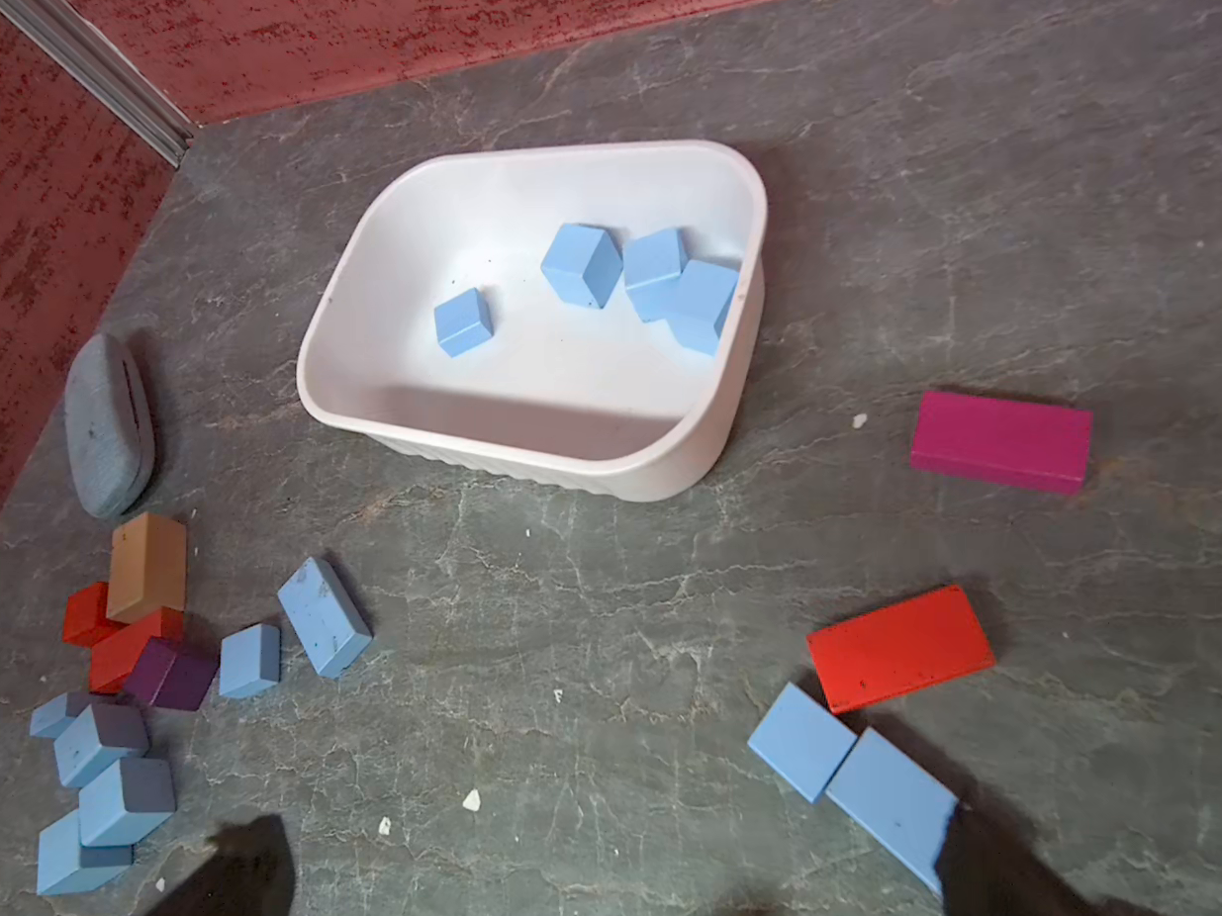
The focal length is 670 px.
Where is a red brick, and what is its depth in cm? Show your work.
Pixel: (898, 644)
Opposite edges: (818, 677), (979, 623)
Size in pixels = sqrt((979 - 818)^2 + (677 - 623)^2) = 170 px
True size ≈ 6.1 cm
Distance from the camera = focal length * true size / size in pixels = 670 * 6.1 / 170 = 24.0 cm
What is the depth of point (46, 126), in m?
0.627
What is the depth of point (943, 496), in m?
0.279
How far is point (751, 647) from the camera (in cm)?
28.6
